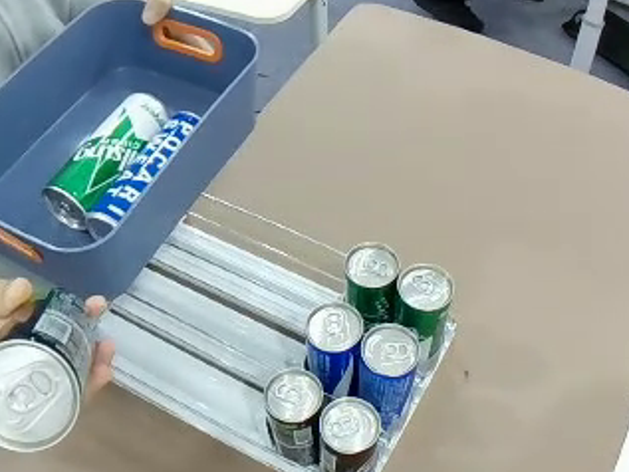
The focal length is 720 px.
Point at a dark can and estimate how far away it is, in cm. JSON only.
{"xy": [294, 393], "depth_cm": 61.2}
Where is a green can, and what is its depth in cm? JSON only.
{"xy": [139, 116], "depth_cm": 58.5}
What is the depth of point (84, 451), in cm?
72.5
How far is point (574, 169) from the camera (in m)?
0.897
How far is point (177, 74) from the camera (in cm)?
66.7
